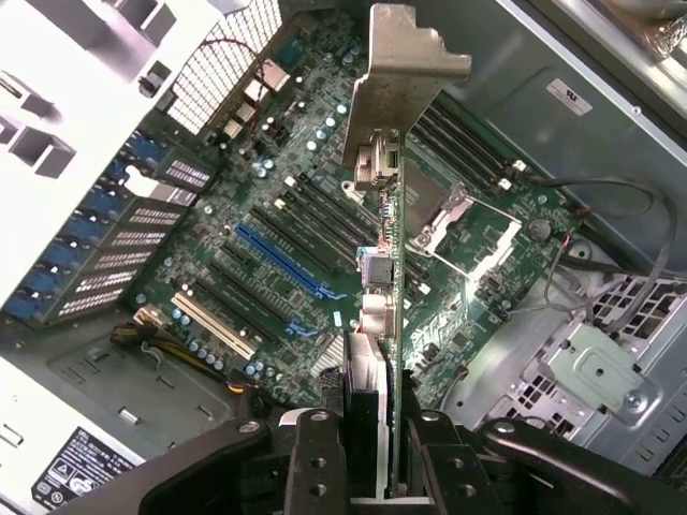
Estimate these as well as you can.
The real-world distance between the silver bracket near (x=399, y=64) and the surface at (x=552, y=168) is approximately 31.6 centimetres.
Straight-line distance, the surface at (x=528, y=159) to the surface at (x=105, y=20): 39.7 centimetres.
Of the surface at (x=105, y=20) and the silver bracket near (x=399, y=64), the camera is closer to the silver bracket near (x=399, y=64).
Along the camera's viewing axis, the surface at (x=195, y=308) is 36.2 centimetres out.
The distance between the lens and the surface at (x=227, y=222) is 37.3 centimetres.
